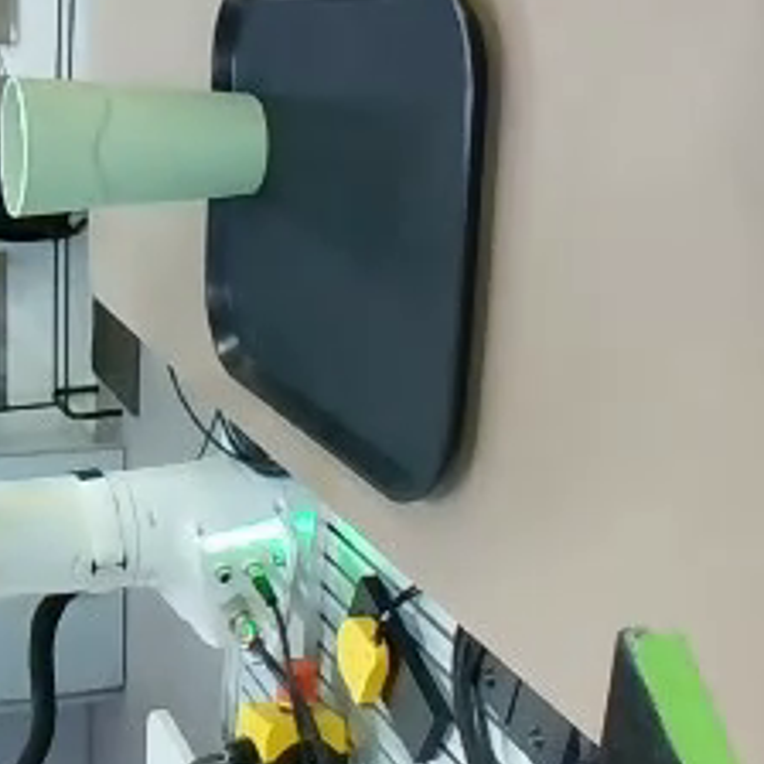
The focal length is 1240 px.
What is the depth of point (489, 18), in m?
0.524
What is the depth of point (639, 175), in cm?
43.7
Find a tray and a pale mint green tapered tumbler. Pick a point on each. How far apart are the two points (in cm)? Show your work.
Tray: pixel (346, 267), depth ~ 67.7 cm
Pale mint green tapered tumbler: pixel (80, 141), depth ~ 71.5 cm
Offset across the image ~ 17.0 cm
Depth offset = 71.5 - 67.7 = 3.8 cm
Distance = sqrt(offset across the image**2 + depth offset**2) = sqrt(17.0**2 + 3.8**2) = 17.4 cm
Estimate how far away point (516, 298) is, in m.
0.522
